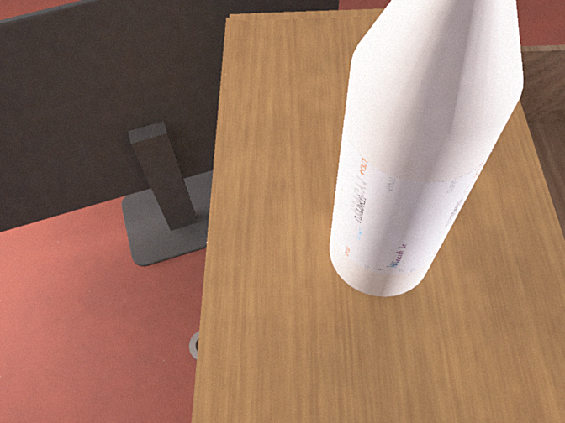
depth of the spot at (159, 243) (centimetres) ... 95.4
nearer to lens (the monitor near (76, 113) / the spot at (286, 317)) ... spot at (286, 317)
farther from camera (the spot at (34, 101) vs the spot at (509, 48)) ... spot at (34, 101)
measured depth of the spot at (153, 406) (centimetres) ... 81.3
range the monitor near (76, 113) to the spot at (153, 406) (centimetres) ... 47.5
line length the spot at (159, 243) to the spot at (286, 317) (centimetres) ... 63.2
